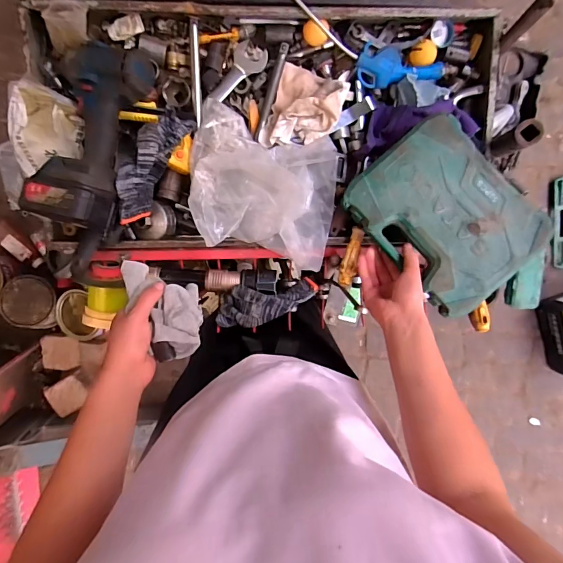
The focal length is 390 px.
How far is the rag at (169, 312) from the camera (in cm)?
49.7
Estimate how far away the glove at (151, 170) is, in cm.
56.7
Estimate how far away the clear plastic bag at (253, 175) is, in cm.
58.9
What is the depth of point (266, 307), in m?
0.618
